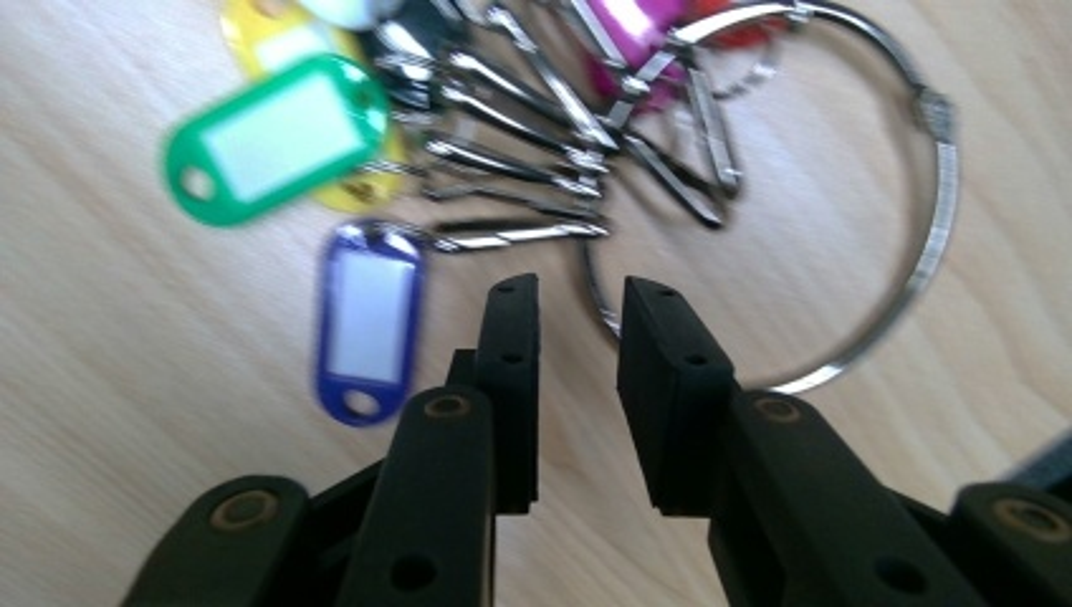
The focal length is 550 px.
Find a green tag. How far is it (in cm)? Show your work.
Position in the image: (299, 127)
Opposite edges: (172, 192), (380, 88)
Size in the image = √((380 - 172)² + (192 - 88)²) = 233 px
Actual size ≈ 4.6 cm
Distance from the camera = focal length × actual size / size in the image = 550 × 4.6 / 233 = 10.9 cm
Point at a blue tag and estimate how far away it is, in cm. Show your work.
Position in the image: (372, 259)
Opposite edges: (364, 424), (375, 222)
Size in the image = √((375 - 364)² + (424 - 222)²) = 202 px
Actual size ≈ 4.6 cm
Distance from the camera = focal length × actual size / size in the image = 550 × 4.6 / 202 = 12.5 cm
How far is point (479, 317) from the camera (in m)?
0.124
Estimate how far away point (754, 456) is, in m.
0.062
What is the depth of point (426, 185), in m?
0.114
